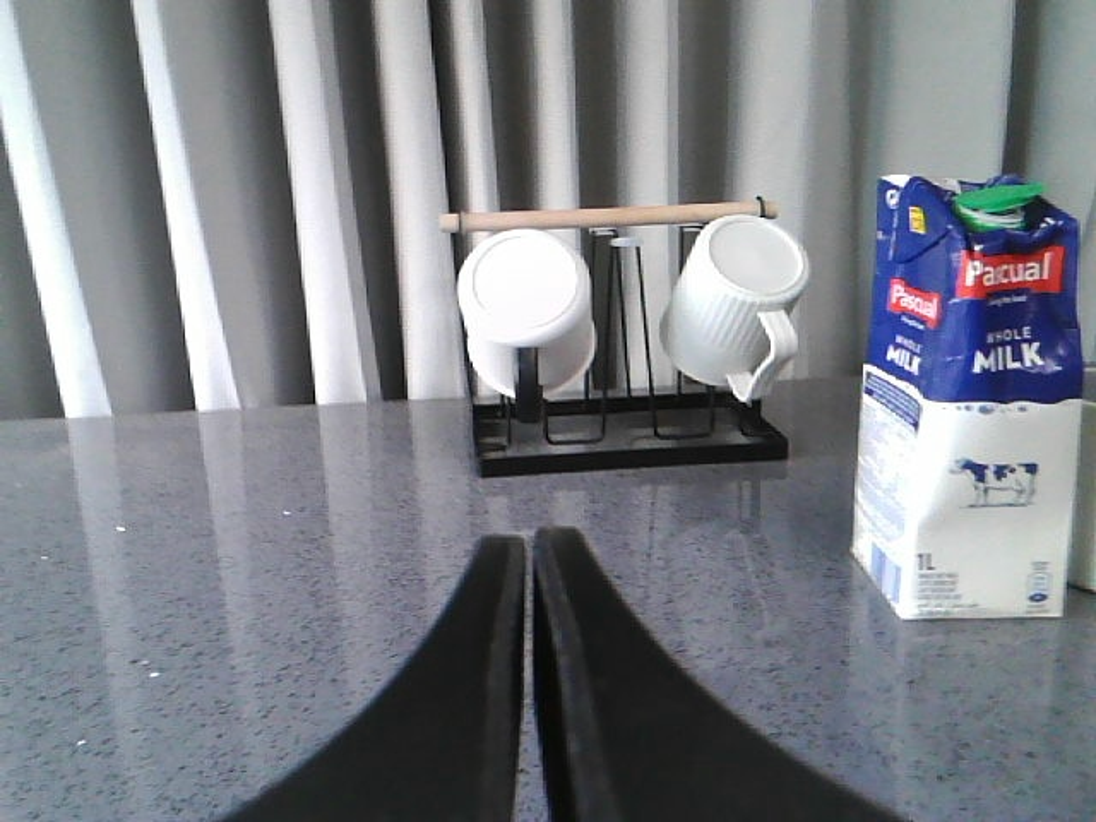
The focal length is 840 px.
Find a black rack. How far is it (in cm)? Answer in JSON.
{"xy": [619, 423], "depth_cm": 68.6}
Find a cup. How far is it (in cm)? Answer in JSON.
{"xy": [523, 281], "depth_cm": 53.9}
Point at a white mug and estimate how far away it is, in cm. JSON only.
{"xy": [728, 334], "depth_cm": 56.2}
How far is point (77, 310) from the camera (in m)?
0.736
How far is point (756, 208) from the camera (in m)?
0.610
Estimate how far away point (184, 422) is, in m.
0.742
